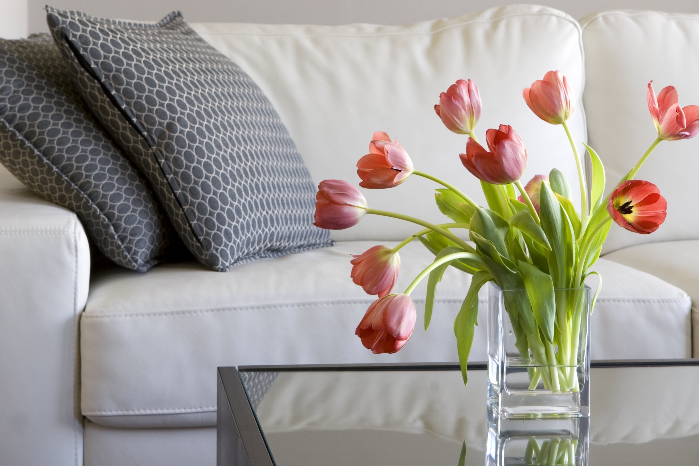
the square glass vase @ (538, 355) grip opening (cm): 11.8
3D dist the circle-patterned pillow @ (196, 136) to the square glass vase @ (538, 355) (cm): 67.7
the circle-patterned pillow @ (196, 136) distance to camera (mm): 1464
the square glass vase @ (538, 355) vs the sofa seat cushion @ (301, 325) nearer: square glass vase
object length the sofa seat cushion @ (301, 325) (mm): 793
